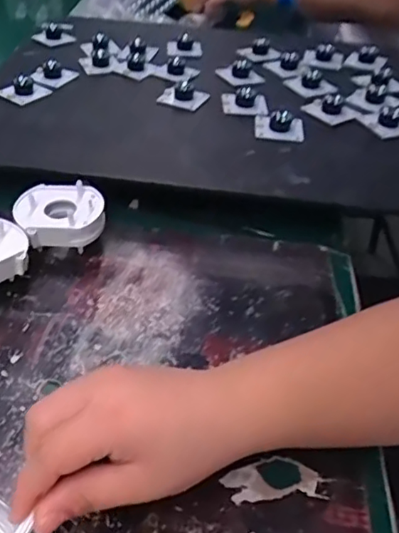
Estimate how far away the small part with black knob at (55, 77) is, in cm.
63.0
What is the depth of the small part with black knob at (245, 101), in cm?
58.1
